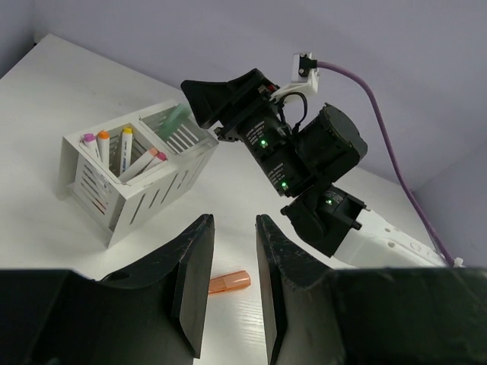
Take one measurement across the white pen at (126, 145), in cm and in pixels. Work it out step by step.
Real size ≈ 6.1 cm
Edge pixels: (124, 171), (128, 127)
Apparent size = √((128 - 124)² + (171 - 127)²) = 44 px
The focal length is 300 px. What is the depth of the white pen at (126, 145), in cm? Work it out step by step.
Distance from the camera = focal length · real size / apparent size = 300 · 6.1 / 44 = 41.6 cm
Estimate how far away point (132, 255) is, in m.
0.423
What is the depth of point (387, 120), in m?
0.842
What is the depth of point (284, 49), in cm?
67.3
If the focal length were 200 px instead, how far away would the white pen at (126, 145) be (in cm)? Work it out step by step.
Distance from the camera = focal length · real size / apparent size = 200 · 6.1 / 44 = 27.7 cm
